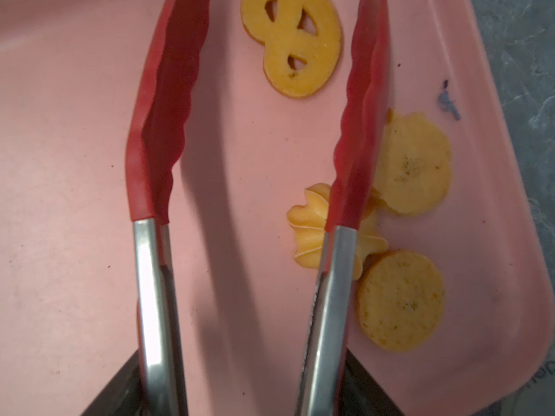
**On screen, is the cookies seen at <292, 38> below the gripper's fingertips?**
No.

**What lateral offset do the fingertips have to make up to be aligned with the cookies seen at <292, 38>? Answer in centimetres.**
About 1.9 cm to the right, I think.

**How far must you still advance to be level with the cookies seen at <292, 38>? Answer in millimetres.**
Around 70 mm forward.

